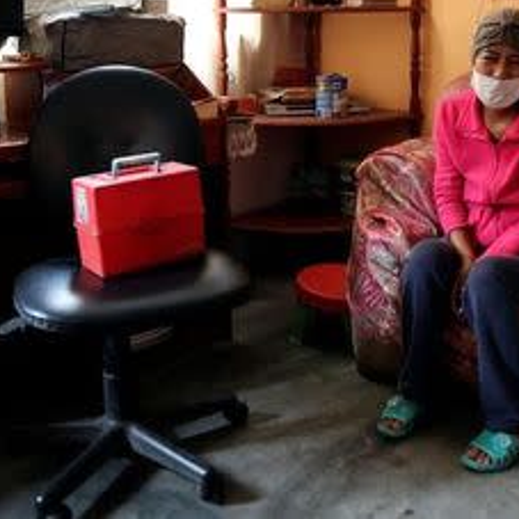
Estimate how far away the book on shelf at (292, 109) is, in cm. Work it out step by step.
Edges: (263, 108), (315, 110)
Real size ≈ 18.4 cm
Size in the image = sqrt((315 - 263)^2 + (110 - 108)^2) = 52 px
Focal length ≈ 770 px
Depth = focal length * real size / size in the image = 770 * 18.4 / 52 = 272.5 cm
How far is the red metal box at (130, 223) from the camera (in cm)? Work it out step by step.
Edges: (73, 215), (204, 215)
Real size ≈ 26.9 cm
Size in the image = 204 - 73 = 131 px
Depth = focal length * real size / size in the image = 770 * 26.9 / 131 = 158.1 cm
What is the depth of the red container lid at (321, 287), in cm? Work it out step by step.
Edges: (295, 287), (348, 287)
Real size ≈ 15.6 cm
Size in the image = 348 - 295 = 53 px
Depth = focal length * real size / size in the image = 770 * 15.6 / 53 = 226.6 cm
